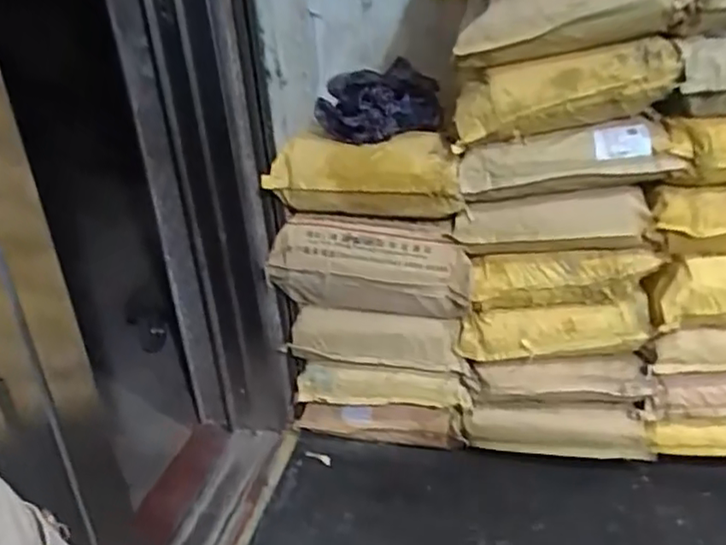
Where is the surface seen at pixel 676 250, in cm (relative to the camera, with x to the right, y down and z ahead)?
(63.1, -4.4, 127.4)

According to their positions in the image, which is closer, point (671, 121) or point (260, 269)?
point (671, 121)

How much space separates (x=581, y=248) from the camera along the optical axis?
4.390 feet

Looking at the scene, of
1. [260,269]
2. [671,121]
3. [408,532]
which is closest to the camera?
[671,121]

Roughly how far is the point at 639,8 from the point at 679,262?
49.5 centimetres

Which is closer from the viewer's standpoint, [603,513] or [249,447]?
[603,513]

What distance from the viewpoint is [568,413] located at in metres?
1.432

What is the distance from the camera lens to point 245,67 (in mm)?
1291

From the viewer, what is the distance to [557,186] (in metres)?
1.295

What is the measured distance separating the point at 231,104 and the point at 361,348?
0.613 meters

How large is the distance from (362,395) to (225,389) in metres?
0.358

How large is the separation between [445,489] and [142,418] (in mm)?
962

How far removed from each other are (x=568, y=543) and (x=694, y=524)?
255 millimetres

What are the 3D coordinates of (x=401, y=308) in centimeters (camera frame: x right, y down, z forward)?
(8.8, 8.3, 143.6)

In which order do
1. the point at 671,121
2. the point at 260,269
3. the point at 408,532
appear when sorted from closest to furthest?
the point at 671,121, the point at 408,532, the point at 260,269

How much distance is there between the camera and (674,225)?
4.132 ft

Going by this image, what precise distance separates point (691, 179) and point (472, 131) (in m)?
0.439

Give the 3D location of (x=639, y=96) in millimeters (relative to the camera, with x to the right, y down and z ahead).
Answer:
(522, -332, 1195)

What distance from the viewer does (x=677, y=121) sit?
3.943ft

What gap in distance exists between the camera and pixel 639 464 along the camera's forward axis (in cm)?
140.6

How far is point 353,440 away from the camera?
1.589 meters

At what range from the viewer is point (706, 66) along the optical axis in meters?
1.120

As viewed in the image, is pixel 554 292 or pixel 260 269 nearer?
pixel 554 292
